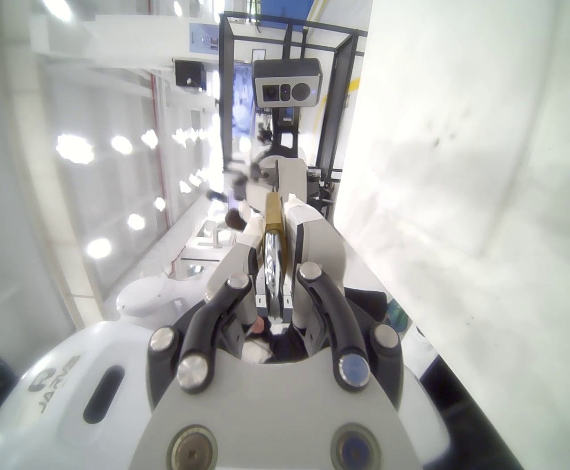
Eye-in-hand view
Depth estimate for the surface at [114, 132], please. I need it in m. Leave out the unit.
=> 3.73
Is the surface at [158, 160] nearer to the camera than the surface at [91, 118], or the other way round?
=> surface at [91, 118]
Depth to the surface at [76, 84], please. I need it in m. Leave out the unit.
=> 2.95
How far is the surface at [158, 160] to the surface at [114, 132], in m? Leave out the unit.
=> 1.21
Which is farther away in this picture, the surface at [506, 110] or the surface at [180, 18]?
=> surface at [180, 18]
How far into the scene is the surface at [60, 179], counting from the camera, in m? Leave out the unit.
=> 2.90
